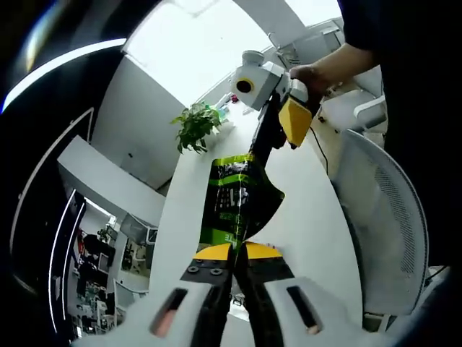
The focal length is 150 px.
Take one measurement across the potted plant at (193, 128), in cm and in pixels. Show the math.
Physical size ≈ 32.1 cm
Opposite edges: (177, 133), (220, 122)
Size in the image = √((220 - 177)² + (133 - 122)²) = 44 px
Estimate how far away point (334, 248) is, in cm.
30.5
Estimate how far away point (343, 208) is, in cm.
36.0
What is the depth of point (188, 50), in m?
1.678
